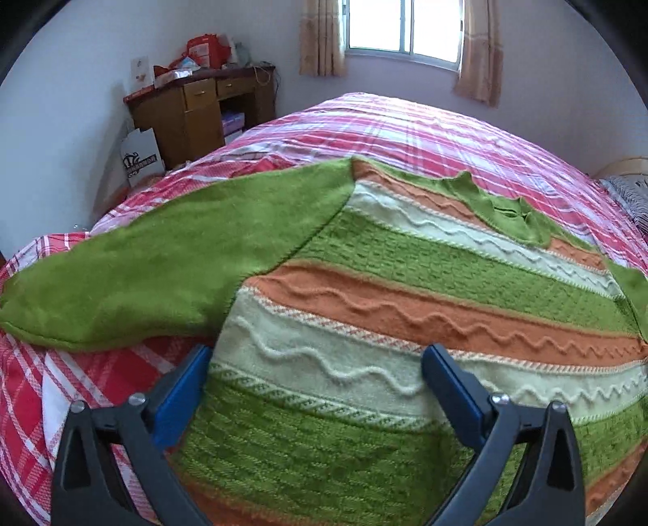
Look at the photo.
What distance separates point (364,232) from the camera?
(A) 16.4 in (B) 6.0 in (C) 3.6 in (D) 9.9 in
B
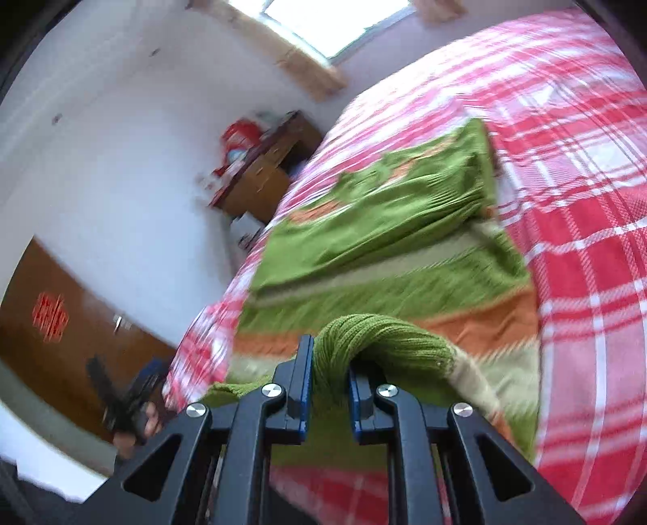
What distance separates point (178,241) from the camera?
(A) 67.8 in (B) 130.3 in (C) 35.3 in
A
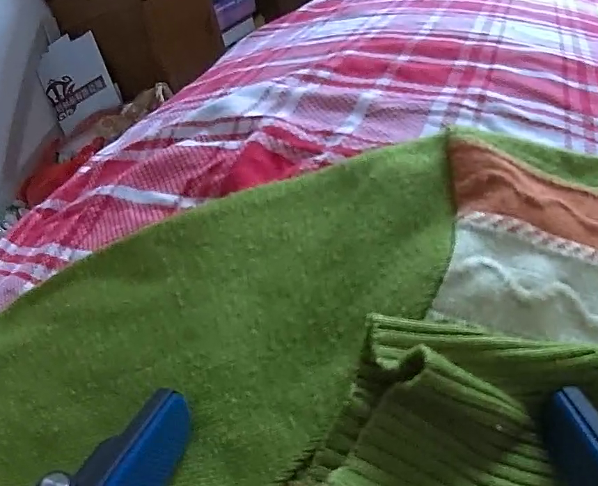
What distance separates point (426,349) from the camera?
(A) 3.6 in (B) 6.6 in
A
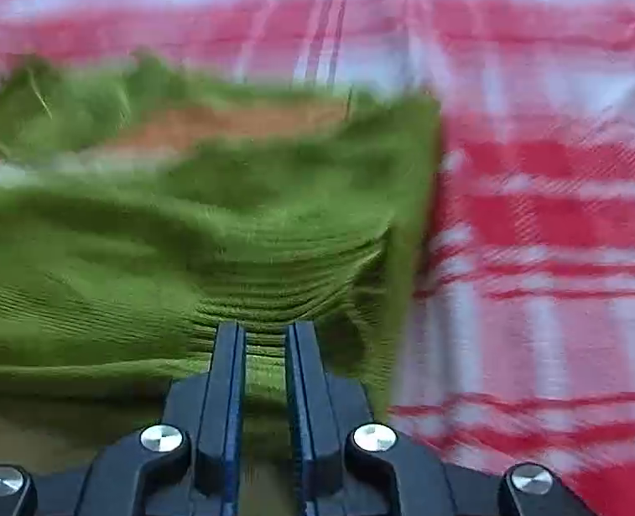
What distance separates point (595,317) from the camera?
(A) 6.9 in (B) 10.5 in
A
